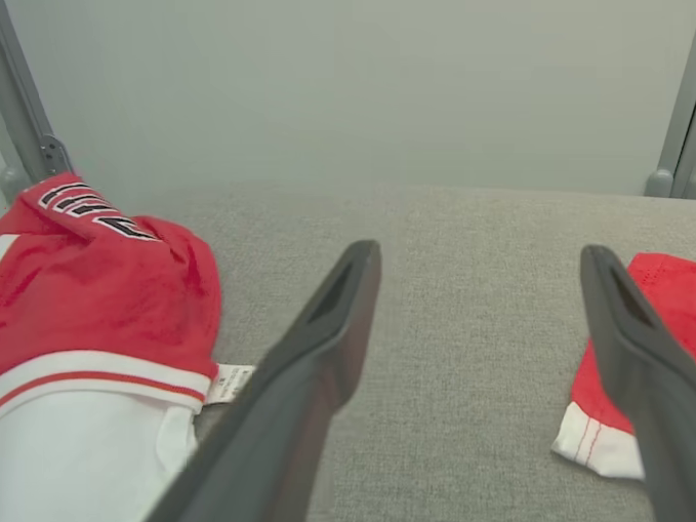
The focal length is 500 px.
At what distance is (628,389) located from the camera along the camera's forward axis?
7.3 centimetres

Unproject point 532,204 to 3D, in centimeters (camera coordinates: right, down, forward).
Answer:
(14.8, -4.6, 38.5)

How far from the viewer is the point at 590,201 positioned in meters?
0.387

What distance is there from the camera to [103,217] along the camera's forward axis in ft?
0.926

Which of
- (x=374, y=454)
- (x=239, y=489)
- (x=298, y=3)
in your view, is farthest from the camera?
(x=298, y=3)

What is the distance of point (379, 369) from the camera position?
0.856 ft

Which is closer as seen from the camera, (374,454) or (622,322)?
(622,322)

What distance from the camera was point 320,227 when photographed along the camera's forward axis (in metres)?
0.378

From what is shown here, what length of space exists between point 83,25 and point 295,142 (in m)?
0.321

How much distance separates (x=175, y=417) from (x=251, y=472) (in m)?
0.187

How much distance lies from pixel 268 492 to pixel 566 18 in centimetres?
69.9

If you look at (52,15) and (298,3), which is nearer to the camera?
(298,3)

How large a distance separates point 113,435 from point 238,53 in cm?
62.6

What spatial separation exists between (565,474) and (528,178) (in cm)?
60.6

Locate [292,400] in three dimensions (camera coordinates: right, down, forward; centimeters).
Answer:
(-0.7, 1.9, 7.3)

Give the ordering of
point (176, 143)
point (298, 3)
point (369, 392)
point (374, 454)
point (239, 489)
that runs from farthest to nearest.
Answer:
point (176, 143), point (298, 3), point (369, 392), point (374, 454), point (239, 489)

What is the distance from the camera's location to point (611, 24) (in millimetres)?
585

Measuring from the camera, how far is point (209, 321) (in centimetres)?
29.7

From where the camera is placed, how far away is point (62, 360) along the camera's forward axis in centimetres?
23.0

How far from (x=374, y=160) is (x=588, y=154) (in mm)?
331

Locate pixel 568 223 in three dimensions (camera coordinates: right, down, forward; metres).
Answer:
(0.166, -0.028, 0.357)

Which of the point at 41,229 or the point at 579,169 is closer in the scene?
the point at 41,229

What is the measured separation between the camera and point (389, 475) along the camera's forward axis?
0.217 meters
